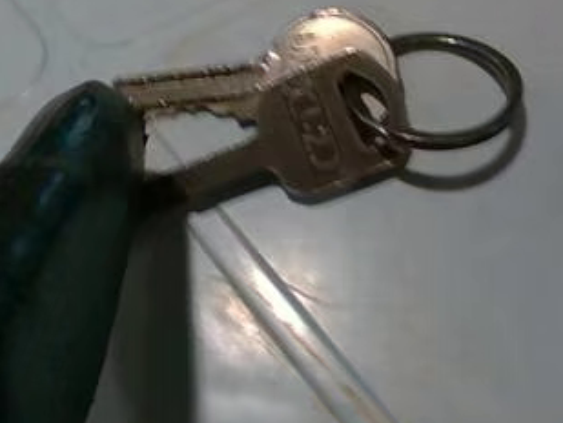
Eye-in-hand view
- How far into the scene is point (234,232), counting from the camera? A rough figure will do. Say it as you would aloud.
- eleven centimetres
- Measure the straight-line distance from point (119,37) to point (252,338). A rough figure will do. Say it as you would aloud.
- six centimetres
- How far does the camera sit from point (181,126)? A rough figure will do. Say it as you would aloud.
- twelve centimetres
